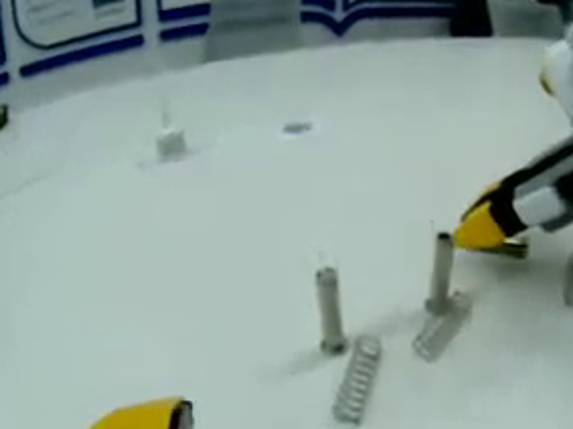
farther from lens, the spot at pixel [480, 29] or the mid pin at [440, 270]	the spot at pixel [480, 29]
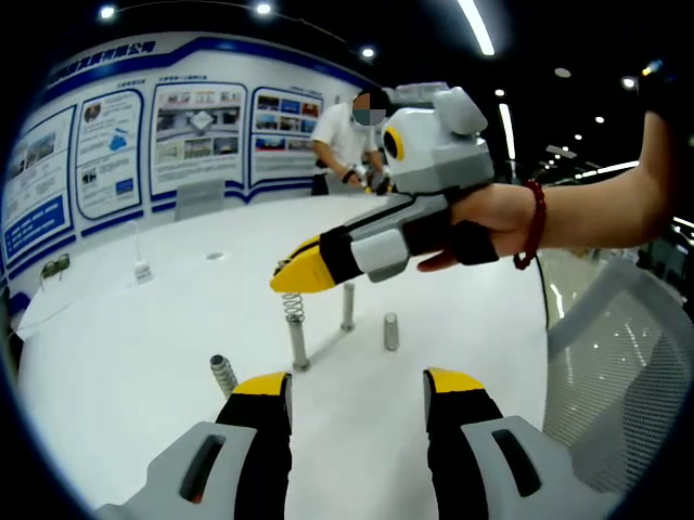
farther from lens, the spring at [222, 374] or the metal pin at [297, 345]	the metal pin
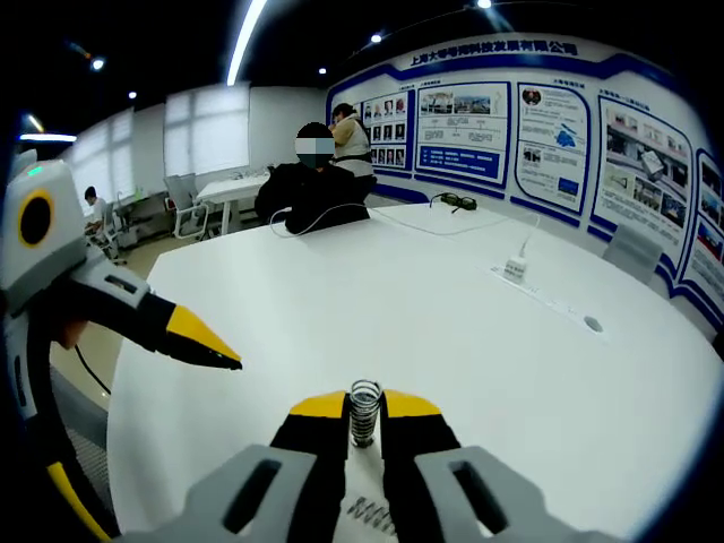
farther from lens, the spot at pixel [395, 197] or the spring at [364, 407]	the spot at pixel [395, 197]
